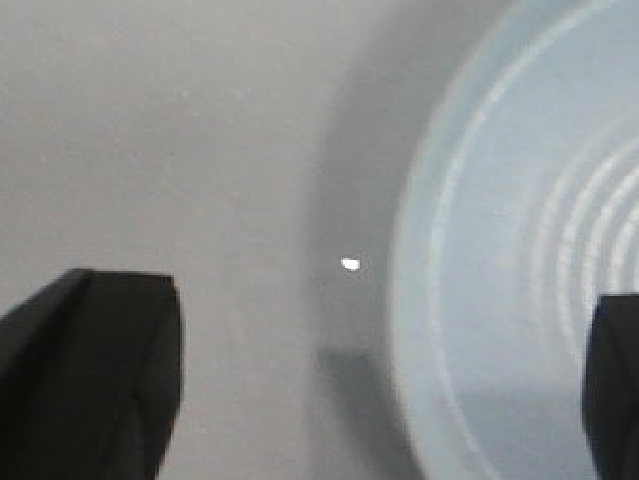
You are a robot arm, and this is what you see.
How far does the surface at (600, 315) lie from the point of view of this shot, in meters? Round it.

0.11 meters, roughly.

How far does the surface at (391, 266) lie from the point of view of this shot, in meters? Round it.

0.22 meters, roughly.

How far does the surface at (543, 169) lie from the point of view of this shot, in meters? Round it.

0.22 meters, roughly.

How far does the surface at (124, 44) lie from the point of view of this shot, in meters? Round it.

0.21 meters, roughly.

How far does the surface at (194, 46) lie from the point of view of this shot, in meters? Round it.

0.21 meters, roughly.

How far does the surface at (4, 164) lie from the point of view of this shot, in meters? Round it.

0.21 meters, roughly.

